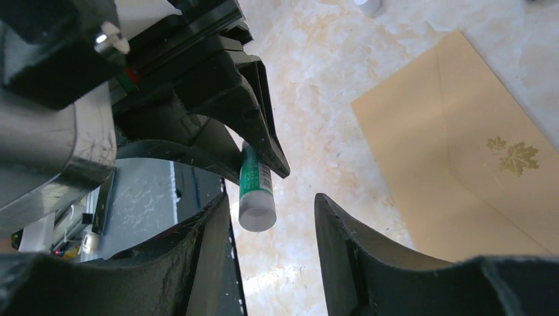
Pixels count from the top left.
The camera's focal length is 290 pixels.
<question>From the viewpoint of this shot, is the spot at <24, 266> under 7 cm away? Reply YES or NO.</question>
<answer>YES</answer>
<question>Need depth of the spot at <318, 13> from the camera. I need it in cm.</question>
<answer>Roughly 35.3 cm.</answer>
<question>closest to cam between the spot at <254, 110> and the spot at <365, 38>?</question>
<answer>The closer one is the spot at <254, 110>.</answer>
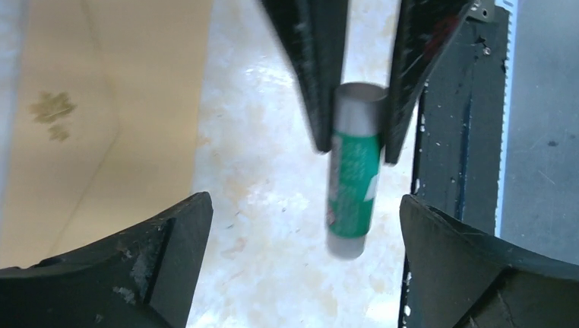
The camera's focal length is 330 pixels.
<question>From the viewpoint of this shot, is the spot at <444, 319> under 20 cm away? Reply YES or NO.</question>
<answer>YES</answer>
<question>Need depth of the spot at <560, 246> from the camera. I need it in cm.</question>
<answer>Roughly 40.7 cm.</answer>
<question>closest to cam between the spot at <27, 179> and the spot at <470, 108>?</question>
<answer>The closer one is the spot at <27, 179>.</answer>
